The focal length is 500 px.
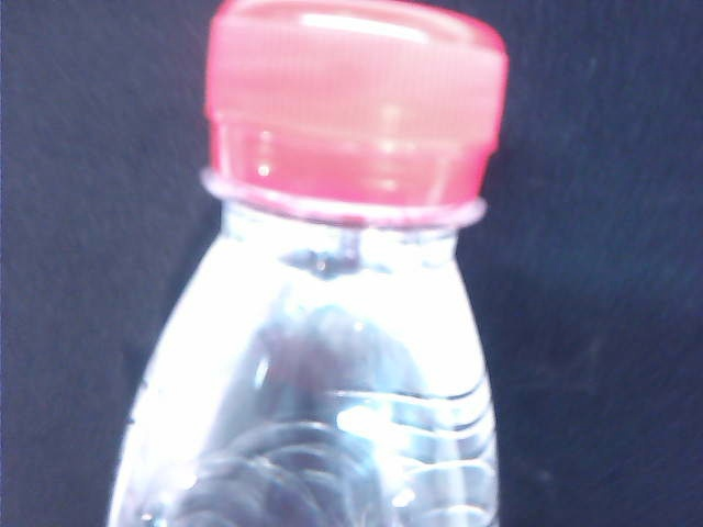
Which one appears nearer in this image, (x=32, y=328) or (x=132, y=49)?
(x=132, y=49)

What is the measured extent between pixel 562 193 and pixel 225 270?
72 millimetres

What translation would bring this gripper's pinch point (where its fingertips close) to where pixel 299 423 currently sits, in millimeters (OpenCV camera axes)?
(-4, -1, 16)

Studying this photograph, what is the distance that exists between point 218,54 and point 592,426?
10.3 cm

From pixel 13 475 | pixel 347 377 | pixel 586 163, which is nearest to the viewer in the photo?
pixel 586 163

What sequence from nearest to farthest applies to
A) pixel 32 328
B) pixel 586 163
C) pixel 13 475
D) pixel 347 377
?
1. pixel 586 163
2. pixel 347 377
3. pixel 32 328
4. pixel 13 475

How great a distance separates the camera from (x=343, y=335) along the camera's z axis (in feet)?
0.361

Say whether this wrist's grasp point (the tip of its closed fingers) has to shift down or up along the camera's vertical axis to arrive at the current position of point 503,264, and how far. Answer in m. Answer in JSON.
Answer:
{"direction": "up", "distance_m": 0.037}

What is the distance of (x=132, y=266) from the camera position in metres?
0.117

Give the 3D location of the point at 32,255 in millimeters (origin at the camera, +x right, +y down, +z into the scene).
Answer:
(-82, -2, 126)

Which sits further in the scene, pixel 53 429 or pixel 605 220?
pixel 53 429

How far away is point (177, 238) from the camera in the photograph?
11.1cm

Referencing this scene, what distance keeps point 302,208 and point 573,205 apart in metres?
0.052

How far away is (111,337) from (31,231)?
0.107 feet

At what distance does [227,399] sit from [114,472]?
51mm

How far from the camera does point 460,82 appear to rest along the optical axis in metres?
0.088

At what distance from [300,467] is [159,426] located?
4.0 cm

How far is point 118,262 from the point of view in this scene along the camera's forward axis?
118 mm

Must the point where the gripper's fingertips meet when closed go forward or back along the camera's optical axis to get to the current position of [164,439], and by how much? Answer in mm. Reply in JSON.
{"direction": "forward", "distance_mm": 31}

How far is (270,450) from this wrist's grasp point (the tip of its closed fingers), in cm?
2.2

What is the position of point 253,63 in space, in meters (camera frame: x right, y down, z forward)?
(-0.020, -0.038, 0.096)

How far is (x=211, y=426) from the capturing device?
12.0 cm

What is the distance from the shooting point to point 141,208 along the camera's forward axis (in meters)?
0.111

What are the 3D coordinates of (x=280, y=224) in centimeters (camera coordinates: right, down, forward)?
(-1.6, -0.8, 10.6)

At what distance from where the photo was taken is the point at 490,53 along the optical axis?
3.38 inches

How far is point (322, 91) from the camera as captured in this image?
0.311 ft
